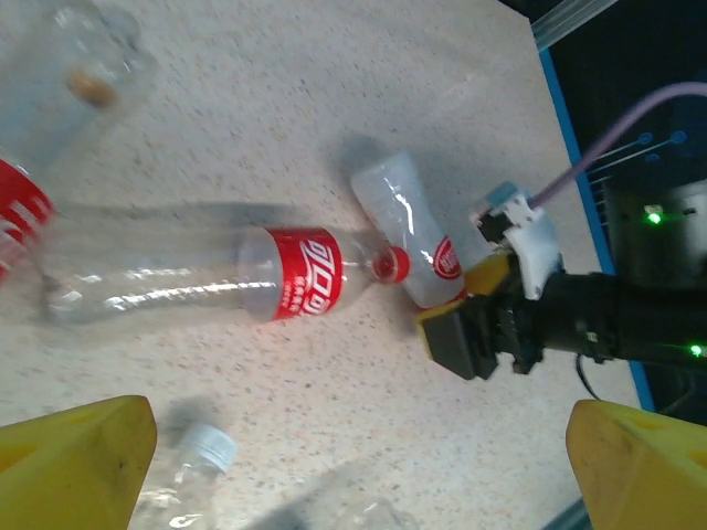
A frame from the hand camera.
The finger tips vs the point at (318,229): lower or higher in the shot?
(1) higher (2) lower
2
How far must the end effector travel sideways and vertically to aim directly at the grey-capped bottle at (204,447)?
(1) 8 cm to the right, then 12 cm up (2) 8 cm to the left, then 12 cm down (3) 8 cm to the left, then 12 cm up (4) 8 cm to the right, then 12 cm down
2
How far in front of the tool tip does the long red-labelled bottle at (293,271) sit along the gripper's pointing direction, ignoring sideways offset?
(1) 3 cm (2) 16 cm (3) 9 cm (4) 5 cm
2
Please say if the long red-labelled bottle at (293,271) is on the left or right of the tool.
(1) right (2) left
2
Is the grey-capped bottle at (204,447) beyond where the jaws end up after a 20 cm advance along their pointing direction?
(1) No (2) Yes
1
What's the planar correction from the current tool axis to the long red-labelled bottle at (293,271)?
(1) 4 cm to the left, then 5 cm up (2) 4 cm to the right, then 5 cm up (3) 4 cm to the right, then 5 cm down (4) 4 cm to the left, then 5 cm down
4
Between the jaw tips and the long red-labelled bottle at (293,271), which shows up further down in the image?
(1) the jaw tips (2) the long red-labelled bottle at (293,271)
1
